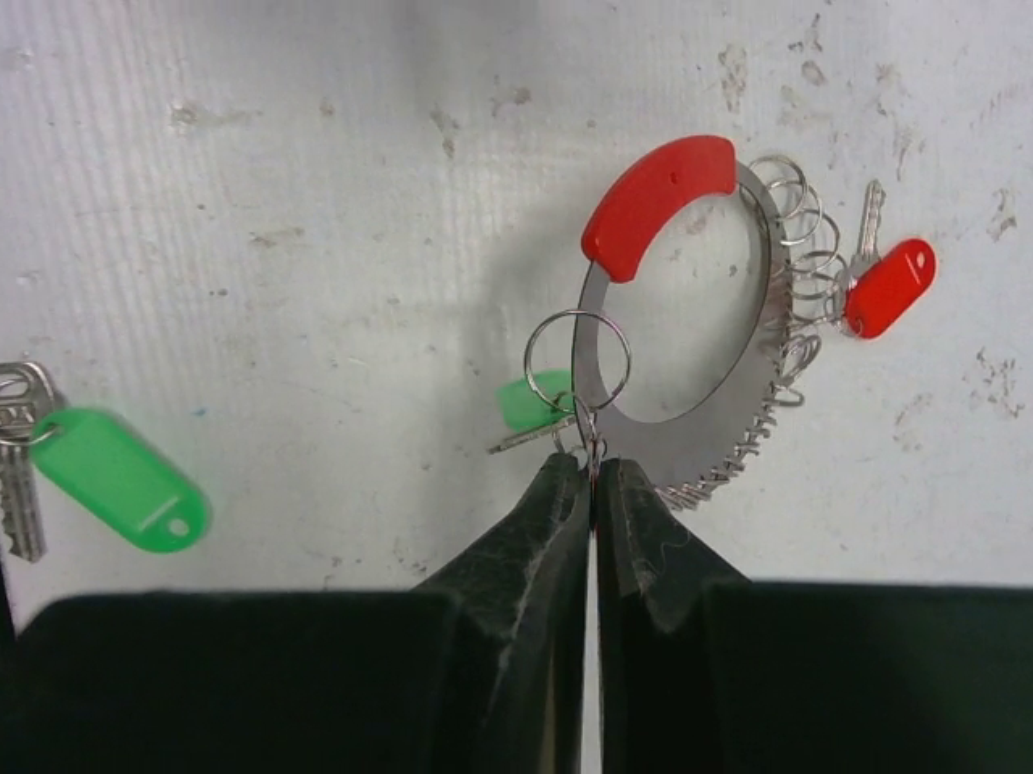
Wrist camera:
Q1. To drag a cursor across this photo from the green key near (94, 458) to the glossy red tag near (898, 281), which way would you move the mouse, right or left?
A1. Right.

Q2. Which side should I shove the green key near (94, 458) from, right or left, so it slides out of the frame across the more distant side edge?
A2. Left.

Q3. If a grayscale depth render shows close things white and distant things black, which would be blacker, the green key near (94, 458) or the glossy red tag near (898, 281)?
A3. The glossy red tag.

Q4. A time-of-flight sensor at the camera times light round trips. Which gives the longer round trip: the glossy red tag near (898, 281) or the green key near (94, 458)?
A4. The glossy red tag.

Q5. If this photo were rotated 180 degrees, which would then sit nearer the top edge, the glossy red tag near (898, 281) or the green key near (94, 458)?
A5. The green key.

